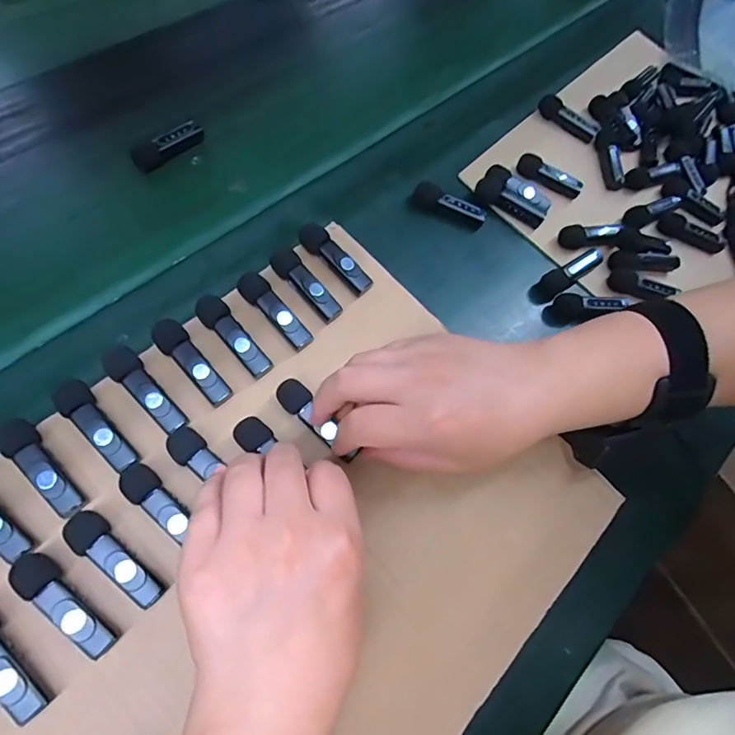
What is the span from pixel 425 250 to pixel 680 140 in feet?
1.008

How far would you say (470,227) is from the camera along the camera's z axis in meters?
0.415

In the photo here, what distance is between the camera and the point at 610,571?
33.0cm

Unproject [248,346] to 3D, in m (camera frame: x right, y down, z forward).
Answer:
(-0.078, -0.014, 0.307)

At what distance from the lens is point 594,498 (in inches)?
12.85

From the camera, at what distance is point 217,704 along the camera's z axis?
185 mm

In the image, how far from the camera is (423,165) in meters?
0.432

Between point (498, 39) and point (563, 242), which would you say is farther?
point (498, 39)

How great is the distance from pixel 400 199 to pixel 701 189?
0.303 metres

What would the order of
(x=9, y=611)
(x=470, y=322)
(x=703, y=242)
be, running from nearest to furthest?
(x=9, y=611), (x=470, y=322), (x=703, y=242)

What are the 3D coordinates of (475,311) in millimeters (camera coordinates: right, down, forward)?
(92, -48, 402)

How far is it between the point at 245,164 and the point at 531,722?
0.466m

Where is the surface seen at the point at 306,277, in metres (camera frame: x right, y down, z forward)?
(-0.043, -0.064, 0.334)

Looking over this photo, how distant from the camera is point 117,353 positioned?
0.294m

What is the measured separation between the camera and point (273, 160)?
41.5 cm

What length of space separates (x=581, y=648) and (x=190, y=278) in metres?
0.380

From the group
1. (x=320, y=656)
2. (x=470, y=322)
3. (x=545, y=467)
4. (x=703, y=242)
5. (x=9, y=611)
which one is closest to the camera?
(x=320, y=656)

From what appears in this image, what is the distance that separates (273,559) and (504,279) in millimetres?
309

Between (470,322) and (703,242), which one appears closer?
(470,322)

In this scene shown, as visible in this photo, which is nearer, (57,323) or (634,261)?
(57,323)

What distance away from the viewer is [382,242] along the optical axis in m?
0.402

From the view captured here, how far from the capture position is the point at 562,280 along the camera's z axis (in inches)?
15.59

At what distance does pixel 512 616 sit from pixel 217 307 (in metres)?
0.277
